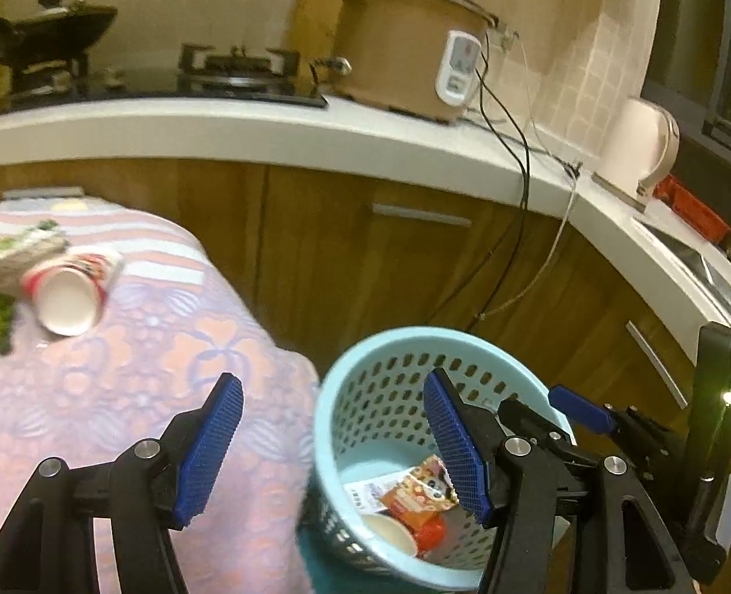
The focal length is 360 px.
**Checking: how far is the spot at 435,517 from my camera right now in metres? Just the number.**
0.417

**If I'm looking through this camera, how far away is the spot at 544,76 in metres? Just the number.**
0.860

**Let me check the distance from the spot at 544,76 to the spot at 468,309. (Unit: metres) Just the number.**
0.854

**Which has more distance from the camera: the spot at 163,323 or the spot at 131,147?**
spot at 131,147

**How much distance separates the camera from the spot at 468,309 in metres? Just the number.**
0.595

